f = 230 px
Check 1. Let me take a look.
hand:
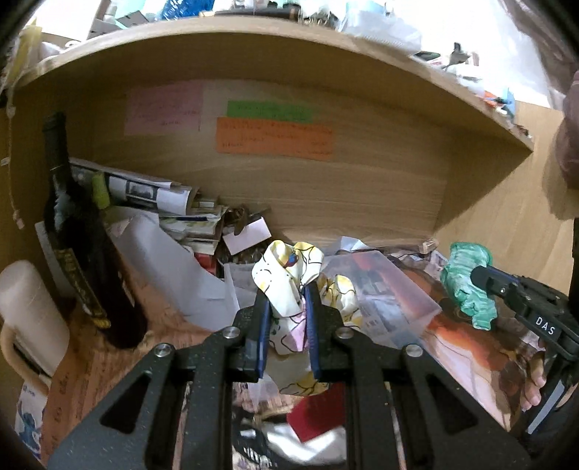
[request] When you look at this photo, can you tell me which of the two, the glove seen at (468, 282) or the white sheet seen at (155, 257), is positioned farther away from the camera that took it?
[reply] The white sheet.
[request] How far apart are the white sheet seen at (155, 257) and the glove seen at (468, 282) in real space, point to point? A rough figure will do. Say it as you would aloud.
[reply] Three hundred forty-four millimetres.
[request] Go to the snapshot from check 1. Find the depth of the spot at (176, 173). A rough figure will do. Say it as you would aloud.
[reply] Three hundred fifty-three millimetres.
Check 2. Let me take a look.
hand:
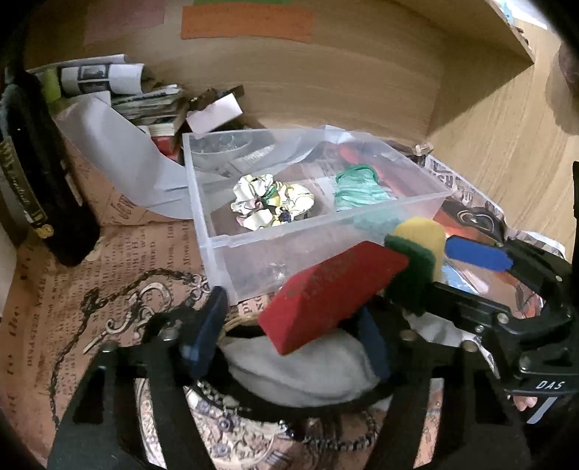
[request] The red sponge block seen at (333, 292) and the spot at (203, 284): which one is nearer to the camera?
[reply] The red sponge block seen at (333, 292).
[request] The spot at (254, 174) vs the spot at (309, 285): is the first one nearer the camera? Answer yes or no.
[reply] No.
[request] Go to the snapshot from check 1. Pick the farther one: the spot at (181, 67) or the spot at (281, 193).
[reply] The spot at (281, 193).
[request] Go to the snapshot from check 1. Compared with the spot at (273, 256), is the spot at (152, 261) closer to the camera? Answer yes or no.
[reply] No.
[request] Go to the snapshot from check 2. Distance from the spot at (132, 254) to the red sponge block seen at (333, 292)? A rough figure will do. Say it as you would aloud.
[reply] One hundred ninety-three millimetres.
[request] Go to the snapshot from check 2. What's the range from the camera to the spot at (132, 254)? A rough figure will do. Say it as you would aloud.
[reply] One hundred eighty-three millimetres.
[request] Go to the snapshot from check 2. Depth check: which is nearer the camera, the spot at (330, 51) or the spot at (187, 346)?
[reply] The spot at (187, 346).
